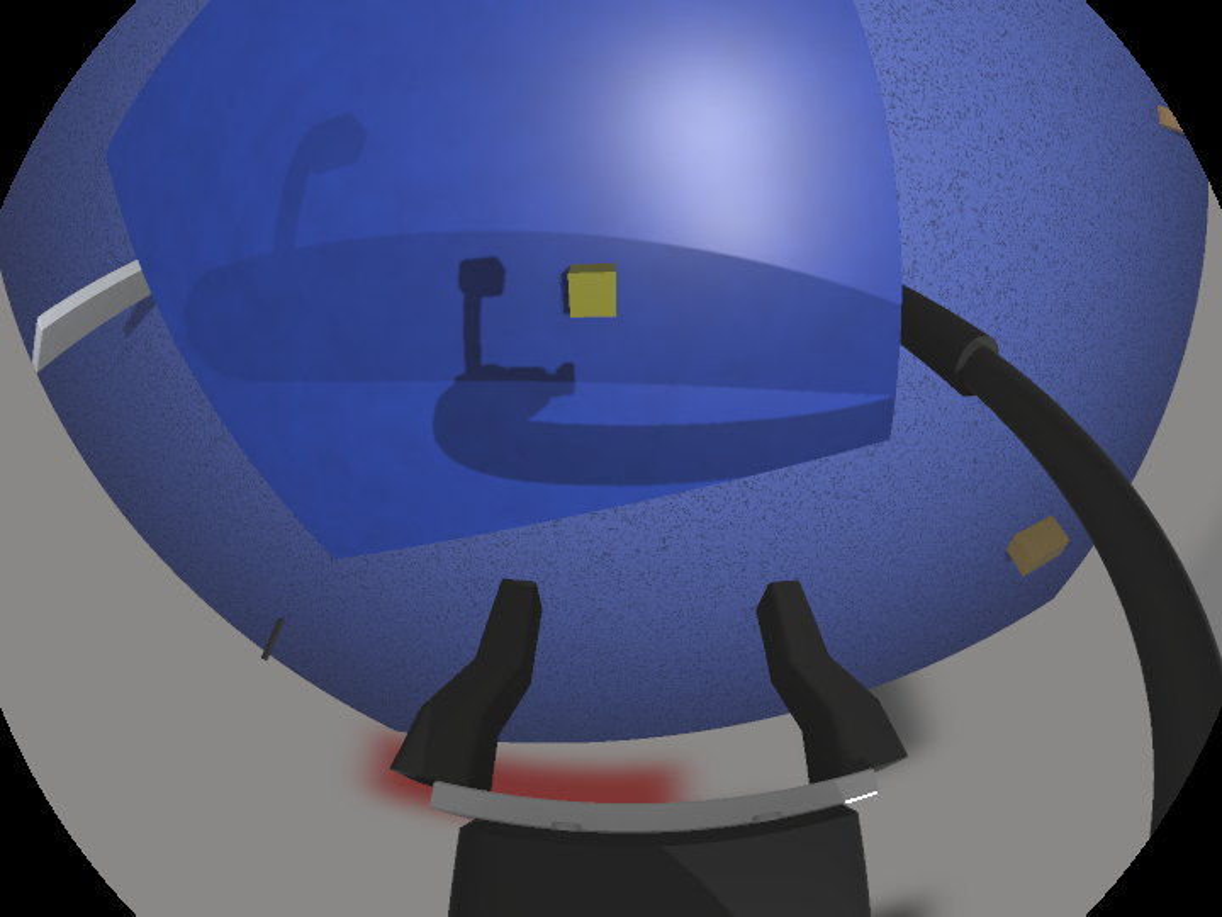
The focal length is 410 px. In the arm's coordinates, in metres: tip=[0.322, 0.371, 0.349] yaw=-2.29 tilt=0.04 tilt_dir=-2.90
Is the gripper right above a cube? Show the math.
Cube: at (593, 289)
Where the gripper would land: (621, 285)
Error right in the image ≈ -0.024 m
Error up in the image ≈ 0.005 m
Image right, in the arm's axes = (cos(yaw), sin(yaw)) = (cos(-2.29), sin(-2.29)) = (-0.659, -0.752)
Image up, in the arm's axes = (-sin(yaw), cos(yaw)) = (0.752, -0.659)
Move = error right × image right + error up × image up = -0.024 × (-0.659, -0.752) + 0.005 × (0.752, -0.659) = (0.020, 0.015) m
New position = tip + move = (0.322, 0.371) + (0.020, 0.015) = (0.342, 0.386) m
Length of the move = √(0.020² + 0.015²) = 0.025 m
Lined up (within 0.02 m)? 0.025 ≥ 0.02, so no
